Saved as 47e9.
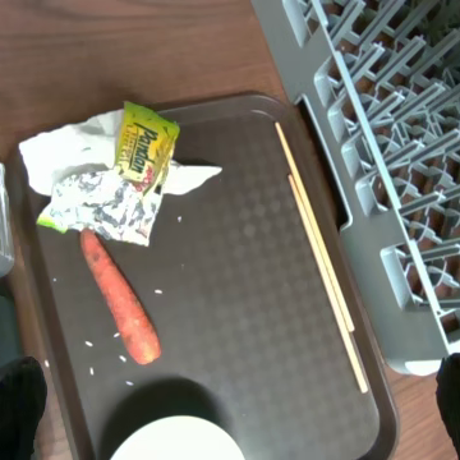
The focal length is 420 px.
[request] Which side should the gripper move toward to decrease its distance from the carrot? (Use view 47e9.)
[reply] left
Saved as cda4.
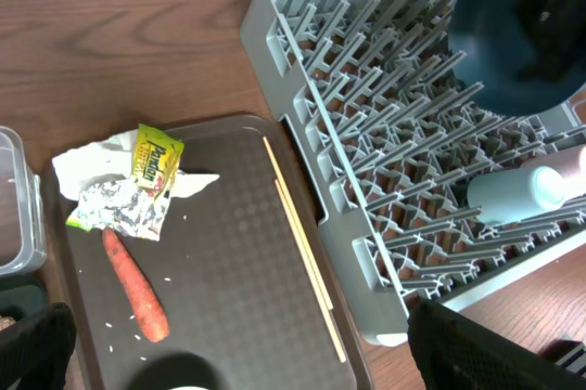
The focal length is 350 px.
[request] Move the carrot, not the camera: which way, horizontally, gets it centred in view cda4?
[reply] right
